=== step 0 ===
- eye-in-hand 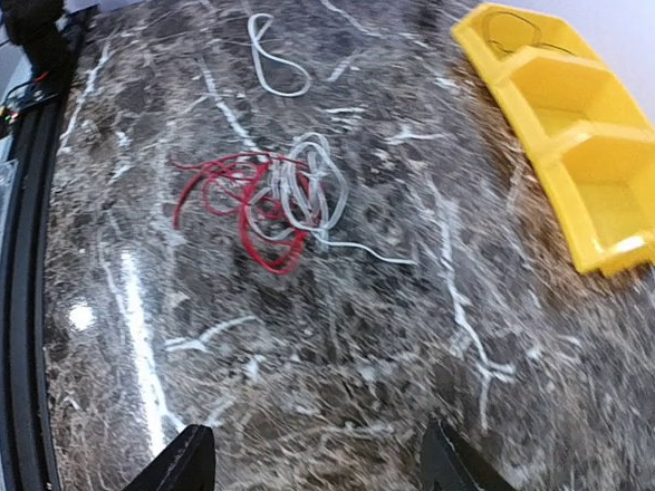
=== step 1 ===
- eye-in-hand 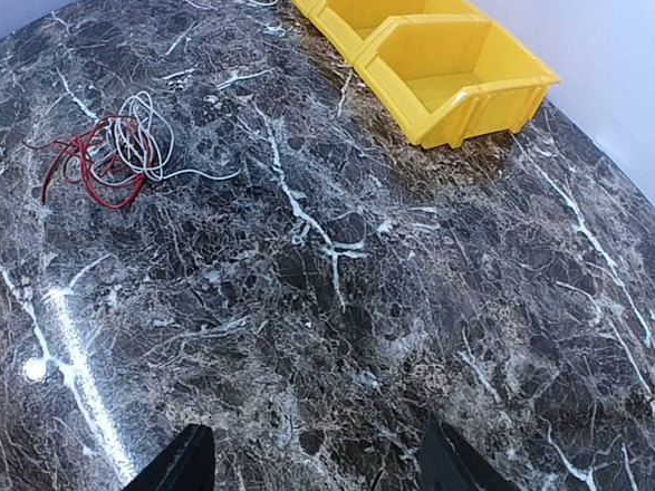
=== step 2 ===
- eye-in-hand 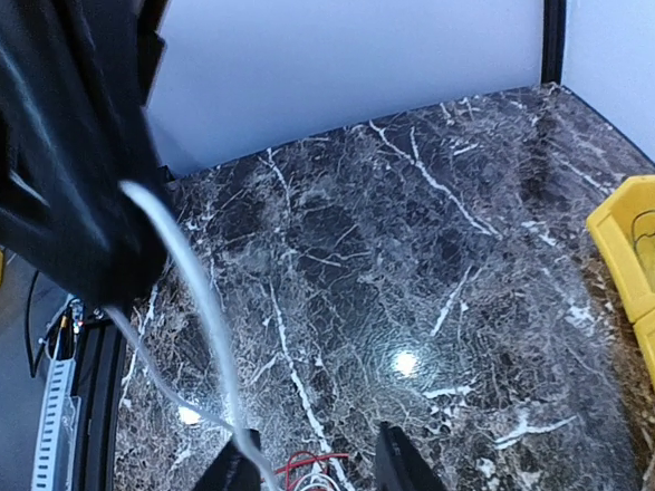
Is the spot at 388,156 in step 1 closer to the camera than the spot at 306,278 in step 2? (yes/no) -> yes
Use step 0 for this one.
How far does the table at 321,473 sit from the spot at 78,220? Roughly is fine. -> 30 centimetres
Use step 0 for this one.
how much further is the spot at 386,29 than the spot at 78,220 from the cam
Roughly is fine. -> 18 centimetres
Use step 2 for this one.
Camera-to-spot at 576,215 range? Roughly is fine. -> 36 centimetres
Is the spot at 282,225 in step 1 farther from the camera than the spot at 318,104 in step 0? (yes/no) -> no
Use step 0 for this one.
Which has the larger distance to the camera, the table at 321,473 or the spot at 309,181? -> the spot at 309,181
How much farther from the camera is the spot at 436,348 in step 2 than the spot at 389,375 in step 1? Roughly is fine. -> 7 centimetres
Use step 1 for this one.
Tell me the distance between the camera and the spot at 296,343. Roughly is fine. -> 25 centimetres
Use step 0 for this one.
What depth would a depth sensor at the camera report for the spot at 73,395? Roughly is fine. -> 23 centimetres
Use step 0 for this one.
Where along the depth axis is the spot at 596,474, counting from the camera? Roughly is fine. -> 21 centimetres
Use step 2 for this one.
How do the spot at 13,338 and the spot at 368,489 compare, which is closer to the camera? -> the spot at 368,489
